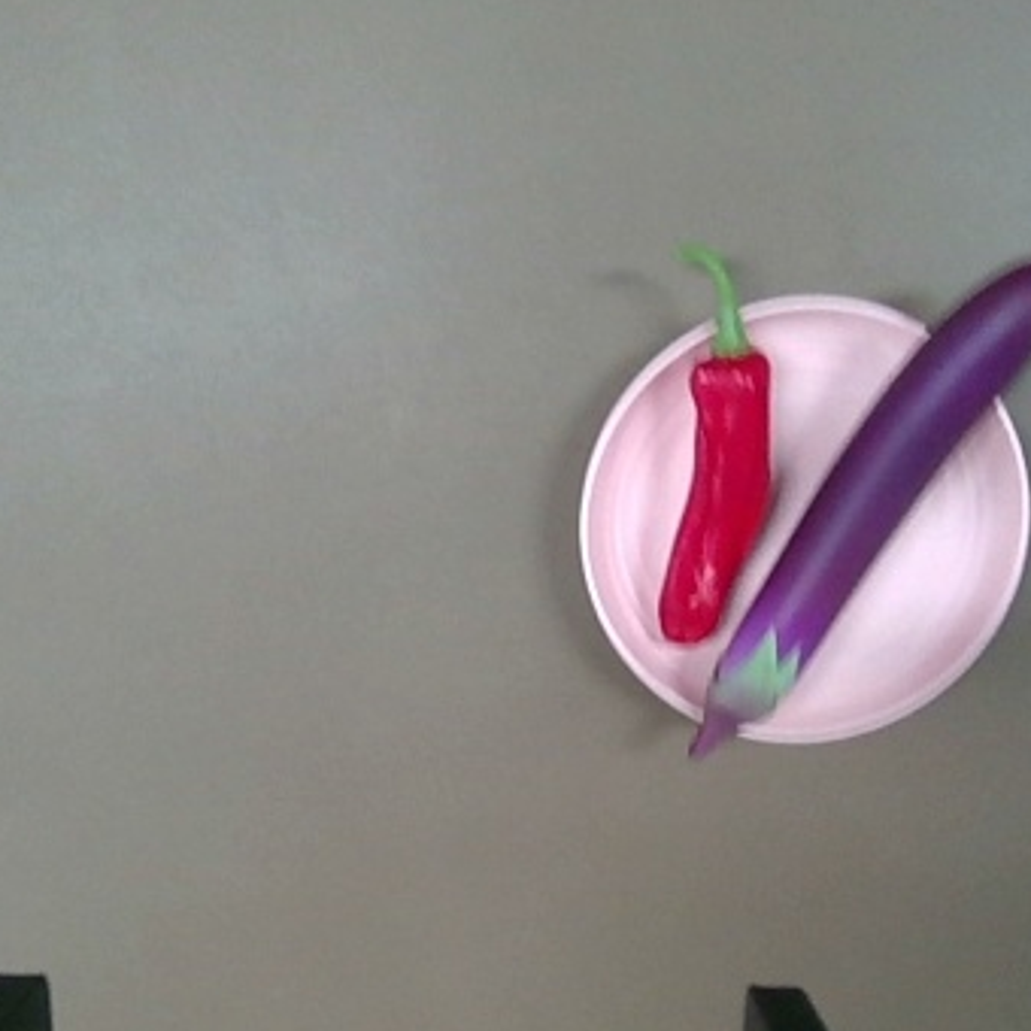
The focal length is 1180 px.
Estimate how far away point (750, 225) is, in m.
0.523
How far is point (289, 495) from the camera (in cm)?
56.5
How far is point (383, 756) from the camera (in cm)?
59.0
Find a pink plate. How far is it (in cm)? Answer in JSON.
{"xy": [926, 614], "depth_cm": 54.7}
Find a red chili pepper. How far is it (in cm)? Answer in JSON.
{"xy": [729, 492], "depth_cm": 51.0}
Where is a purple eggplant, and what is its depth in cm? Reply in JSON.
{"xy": [980, 350], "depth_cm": 46.6}
